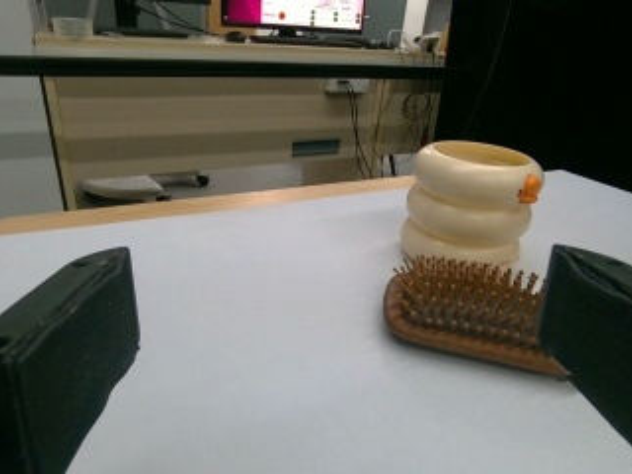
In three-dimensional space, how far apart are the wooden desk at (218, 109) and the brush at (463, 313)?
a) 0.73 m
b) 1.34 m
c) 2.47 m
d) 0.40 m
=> b
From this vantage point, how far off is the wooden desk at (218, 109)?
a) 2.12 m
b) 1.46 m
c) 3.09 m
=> b
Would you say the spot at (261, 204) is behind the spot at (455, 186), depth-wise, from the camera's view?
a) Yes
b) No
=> a
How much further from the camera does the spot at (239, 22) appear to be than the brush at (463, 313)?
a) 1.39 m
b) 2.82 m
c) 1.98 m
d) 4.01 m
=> a
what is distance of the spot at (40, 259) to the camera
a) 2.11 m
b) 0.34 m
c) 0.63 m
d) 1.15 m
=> b
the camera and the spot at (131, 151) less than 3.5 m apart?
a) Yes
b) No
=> a
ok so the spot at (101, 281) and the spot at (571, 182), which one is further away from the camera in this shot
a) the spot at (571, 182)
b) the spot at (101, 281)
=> a
